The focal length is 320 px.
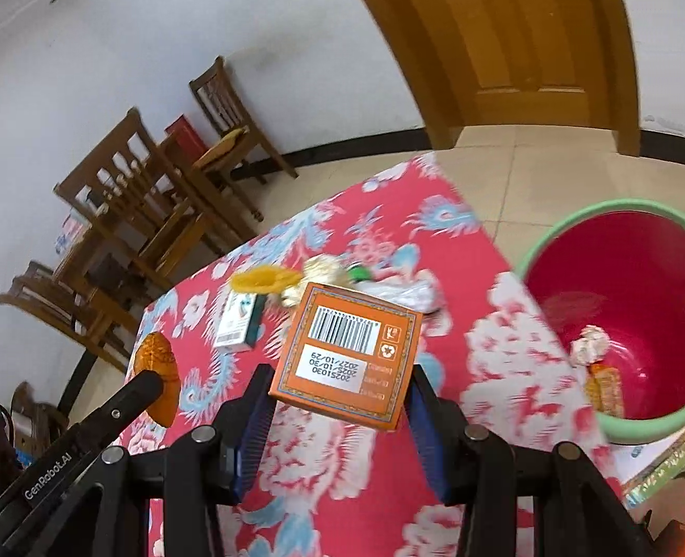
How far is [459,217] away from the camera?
0.313 meters

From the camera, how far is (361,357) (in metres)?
0.104

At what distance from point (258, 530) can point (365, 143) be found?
1709mm

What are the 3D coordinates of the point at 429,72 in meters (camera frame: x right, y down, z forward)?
(0.383, -0.905, 1.166)

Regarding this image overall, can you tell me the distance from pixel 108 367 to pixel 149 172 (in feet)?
5.142

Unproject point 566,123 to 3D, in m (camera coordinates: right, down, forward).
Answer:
(1.018, -0.714, 1.078)

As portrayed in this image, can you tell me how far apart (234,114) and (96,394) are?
2.081 metres

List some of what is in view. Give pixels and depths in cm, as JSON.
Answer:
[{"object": "small orange box", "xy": [350, 354], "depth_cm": 10.5}, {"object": "crumpled paper ball", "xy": [590, 343], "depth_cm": 35.5}, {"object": "crumpled cream wrapper", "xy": [323, 268], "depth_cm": 26.6}]

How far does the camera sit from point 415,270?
11.73 inches

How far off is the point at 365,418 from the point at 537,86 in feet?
5.080

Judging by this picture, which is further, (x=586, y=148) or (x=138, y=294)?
(x=138, y=294)

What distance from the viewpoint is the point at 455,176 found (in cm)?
123.7

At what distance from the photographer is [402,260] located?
31.5 centimetres

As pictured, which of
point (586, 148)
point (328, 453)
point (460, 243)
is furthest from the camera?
point (586, 148)

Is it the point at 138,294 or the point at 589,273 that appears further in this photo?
the point at 138,294

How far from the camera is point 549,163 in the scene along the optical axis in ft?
3.366

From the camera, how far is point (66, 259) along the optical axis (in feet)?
2.935

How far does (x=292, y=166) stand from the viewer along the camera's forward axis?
2.047 meters
